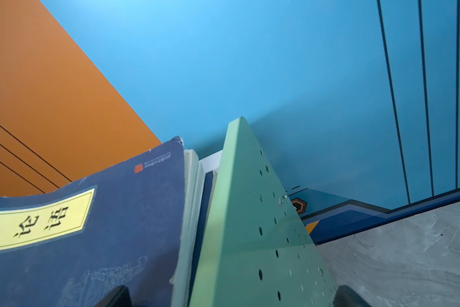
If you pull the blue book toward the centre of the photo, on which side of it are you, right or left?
Right.
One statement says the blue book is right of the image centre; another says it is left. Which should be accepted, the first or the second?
The second.
